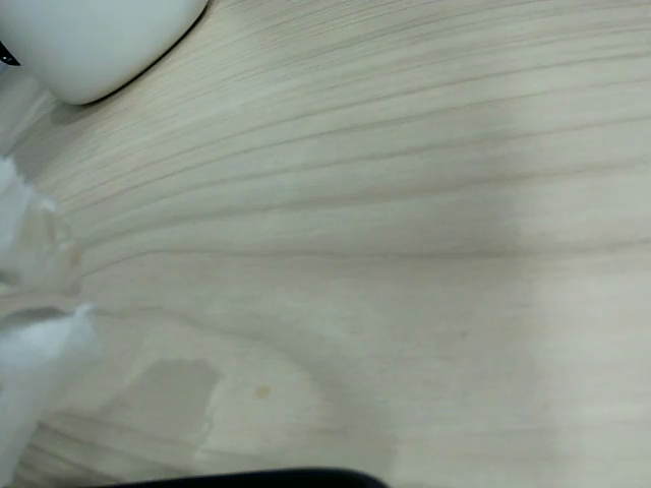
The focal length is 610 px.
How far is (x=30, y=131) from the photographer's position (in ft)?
0.77

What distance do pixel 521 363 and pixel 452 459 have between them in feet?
0.04

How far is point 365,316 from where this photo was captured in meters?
0.08

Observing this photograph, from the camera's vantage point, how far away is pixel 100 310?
114mm

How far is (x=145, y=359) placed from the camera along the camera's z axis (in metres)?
0.10

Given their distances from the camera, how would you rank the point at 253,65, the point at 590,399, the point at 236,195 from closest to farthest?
the point at 590,399
the point at 236,195
the point at 253,65

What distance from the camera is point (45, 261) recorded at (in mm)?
139

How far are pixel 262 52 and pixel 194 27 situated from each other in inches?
2.41

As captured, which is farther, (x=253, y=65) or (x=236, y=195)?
(x=253, y=65)

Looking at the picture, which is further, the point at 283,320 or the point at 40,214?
the point at 40,214

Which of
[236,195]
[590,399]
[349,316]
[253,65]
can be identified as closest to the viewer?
[590,399]

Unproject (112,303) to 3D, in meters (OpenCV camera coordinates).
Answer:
(-0.049, 0.009, 0.113)

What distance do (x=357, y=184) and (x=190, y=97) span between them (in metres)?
0.08

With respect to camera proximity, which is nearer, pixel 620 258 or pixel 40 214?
pixel 620 258

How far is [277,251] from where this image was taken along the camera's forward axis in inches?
3.90

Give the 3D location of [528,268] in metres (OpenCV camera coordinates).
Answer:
(0.022, 0.001, 0.075)

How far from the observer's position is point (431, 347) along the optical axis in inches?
2.95

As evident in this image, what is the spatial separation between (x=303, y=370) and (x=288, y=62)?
3.38 inches

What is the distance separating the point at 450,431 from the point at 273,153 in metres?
0.07

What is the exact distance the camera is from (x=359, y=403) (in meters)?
0.07

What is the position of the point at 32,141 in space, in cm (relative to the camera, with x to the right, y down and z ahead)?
(-13.8, -5.0, 21.9)

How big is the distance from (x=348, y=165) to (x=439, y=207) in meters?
0.02

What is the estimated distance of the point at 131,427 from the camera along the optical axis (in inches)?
3.55
